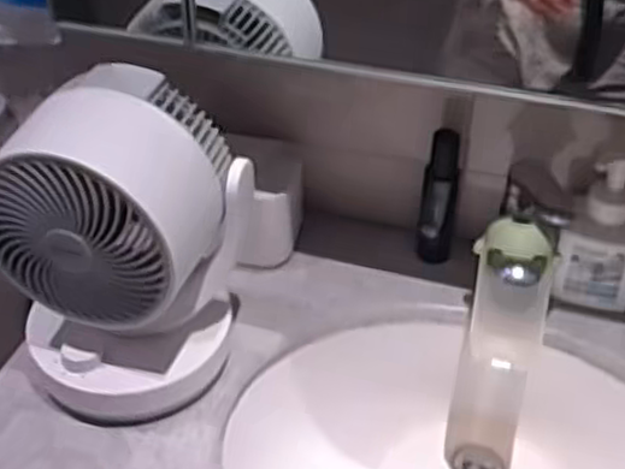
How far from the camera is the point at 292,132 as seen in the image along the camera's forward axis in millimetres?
1094

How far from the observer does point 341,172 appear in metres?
1.130

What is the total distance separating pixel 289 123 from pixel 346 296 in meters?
0.251

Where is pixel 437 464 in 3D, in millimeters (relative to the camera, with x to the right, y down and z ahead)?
(140, 258, 985)

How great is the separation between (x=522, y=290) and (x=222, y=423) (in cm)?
32.1

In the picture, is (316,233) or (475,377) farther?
(316,233)

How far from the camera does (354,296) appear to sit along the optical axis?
0.978 metres

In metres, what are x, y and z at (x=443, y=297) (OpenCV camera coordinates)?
(0.150, 0.071, 0.995)

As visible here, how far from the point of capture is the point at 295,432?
3.048 ft

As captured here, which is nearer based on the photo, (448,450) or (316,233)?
(448,450)

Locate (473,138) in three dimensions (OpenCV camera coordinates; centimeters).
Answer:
(18.7, -11.2, 99.5)

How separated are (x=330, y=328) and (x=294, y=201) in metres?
0.154

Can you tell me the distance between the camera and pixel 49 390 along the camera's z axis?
0.868 m

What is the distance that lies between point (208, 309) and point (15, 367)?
219 mm

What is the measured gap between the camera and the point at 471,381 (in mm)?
982

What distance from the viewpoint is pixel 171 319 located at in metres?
0.798

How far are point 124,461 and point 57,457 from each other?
0.065 m

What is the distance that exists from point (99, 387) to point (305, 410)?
234mm

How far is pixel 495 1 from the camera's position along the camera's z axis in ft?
4.754

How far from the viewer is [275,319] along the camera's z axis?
0.931 metres
